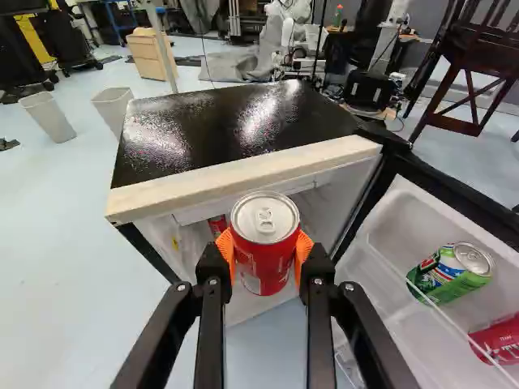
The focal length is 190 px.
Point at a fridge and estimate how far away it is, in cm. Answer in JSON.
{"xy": [381, 210], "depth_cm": 33.6}
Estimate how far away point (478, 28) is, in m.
1.185
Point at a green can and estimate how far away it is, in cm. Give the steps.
Pixel: (458, 267)
Edge pixels: (439, 248), (462, 294)
Apparent span = sqrt((462 - 439)^2 + (294 - 248)^2) = 51 px
Actual span: about 7.0 cm
Depth = focal length * actual span / apparent span = 190 * 7.0 / 51 = 26.1 cm
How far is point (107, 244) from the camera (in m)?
1.081
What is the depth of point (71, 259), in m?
1.011
